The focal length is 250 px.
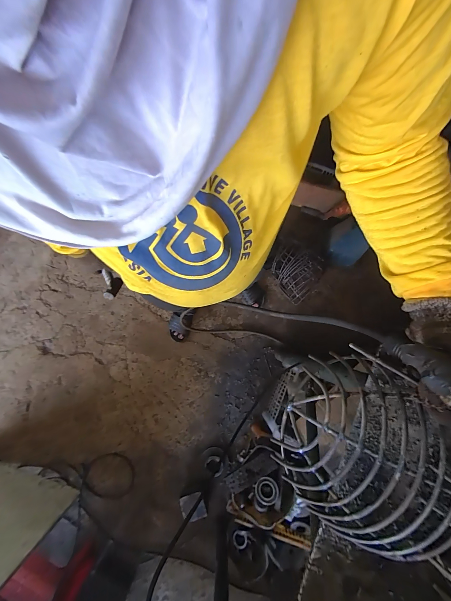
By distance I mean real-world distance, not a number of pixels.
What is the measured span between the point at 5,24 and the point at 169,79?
7.4 centimetres

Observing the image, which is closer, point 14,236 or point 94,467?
point 94,467

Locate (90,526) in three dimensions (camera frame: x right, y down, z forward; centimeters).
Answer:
(-57.6, 96.2, 107.0)

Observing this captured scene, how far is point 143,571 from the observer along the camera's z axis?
108.1 centimetres

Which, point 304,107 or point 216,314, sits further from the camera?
point 216,314

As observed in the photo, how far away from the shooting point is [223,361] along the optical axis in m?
1.25

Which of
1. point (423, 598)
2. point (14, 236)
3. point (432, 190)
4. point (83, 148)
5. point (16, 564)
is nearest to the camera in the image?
point (83, 148)

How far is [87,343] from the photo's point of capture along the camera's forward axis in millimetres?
1258

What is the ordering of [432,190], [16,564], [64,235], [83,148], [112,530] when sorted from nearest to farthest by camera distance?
1. [83,148]
2. [64,235]
3. [432,190]
4. [16,564]
5. [112,530]

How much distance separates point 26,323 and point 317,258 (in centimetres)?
149.4

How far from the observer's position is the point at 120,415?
1192 mm

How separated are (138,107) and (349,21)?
132 mm

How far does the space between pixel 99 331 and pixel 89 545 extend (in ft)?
2.91

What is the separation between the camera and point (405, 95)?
0.21 m

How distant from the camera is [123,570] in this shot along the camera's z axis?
1058 mm

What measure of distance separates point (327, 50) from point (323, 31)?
11 mm

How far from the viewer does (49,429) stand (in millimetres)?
1188

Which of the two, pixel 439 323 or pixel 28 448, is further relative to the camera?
pixel 28 448

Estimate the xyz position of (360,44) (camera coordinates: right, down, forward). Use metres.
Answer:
(0.082, -0.156, 0.153)

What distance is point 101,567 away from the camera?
1057mm

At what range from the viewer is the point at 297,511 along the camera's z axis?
3.267 feet

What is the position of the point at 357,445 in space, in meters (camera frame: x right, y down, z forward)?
(0.147, 0.162, 0.279)

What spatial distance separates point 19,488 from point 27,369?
49.2 centimetres
